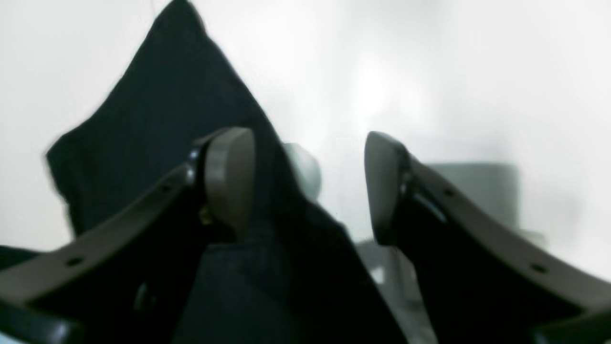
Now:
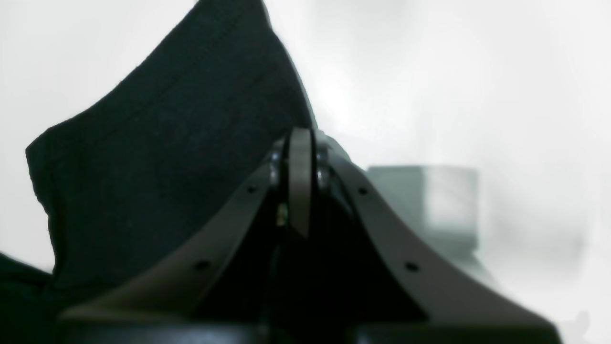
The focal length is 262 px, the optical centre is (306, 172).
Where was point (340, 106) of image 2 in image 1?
[285, 96]
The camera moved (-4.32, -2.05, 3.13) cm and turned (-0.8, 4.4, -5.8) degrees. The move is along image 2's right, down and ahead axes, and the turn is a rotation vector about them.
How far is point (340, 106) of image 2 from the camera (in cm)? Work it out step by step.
Match in image 1: (285, 96)
Lens distortion: small
Without the rotation = (285, 96) rotated by (0.8, -4.4, 5.8) degrees = (273, 89)
Shift in x = 273 - 340 = -67 px
Pixels from centre = 273 - 306 = -33 px
Depth = (focal length * move right - pixels from centre * move ahead) / shift = (262 * (-4.32) - (-33) * 3.13) / (-67) = (-1131.84 - (-103.29)) / (-67) = -1028.55 / (-67) = 15.4 cm
